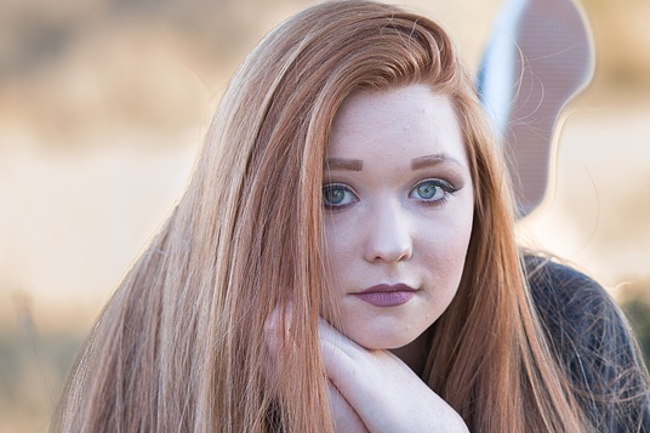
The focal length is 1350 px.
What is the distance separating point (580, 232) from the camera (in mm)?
3538

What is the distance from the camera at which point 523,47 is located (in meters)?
2.47

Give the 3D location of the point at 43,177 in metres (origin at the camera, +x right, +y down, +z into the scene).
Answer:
(-2.78, -0.38, 13.39)

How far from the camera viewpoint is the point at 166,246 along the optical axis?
2.08m

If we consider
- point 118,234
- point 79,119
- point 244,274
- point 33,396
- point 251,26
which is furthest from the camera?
point 251,26

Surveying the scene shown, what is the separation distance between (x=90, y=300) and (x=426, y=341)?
6080 millimetres

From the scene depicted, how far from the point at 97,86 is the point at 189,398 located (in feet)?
74.4

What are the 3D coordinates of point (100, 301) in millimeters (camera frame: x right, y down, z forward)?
(-1295, 489, 7805)

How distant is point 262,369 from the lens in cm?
189

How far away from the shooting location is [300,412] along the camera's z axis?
1.86 metres

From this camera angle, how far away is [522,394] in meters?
2.06

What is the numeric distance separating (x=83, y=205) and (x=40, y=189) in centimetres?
111

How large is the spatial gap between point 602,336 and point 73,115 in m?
21.0

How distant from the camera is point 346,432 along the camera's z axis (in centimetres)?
194

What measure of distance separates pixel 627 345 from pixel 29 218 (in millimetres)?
8904

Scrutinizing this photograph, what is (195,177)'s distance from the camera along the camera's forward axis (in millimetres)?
2036

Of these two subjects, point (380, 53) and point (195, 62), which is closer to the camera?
point (380, 53)

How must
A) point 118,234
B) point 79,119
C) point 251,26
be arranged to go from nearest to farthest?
point 118,234 → point 79,119 → point 251,26

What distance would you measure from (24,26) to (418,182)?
92.7 feet

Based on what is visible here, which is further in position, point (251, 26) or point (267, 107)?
point (251, 26)

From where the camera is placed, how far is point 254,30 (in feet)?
89.1

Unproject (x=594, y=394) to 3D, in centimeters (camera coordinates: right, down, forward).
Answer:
(43, 29, 216)

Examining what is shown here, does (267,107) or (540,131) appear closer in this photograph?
(267,107)
